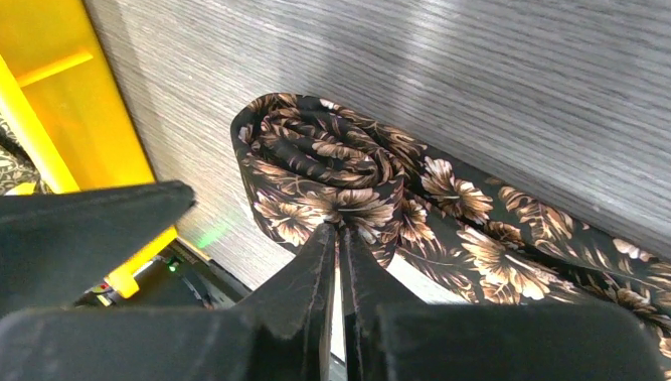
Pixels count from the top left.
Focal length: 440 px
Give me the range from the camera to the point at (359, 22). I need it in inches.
5.0 in
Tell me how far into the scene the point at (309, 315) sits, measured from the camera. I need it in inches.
3.0 in
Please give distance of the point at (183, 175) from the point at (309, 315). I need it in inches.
9.1 in
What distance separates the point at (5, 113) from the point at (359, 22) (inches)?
7.5 in
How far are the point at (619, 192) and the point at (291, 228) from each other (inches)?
3.8 in
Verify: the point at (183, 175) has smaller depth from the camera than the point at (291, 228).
no
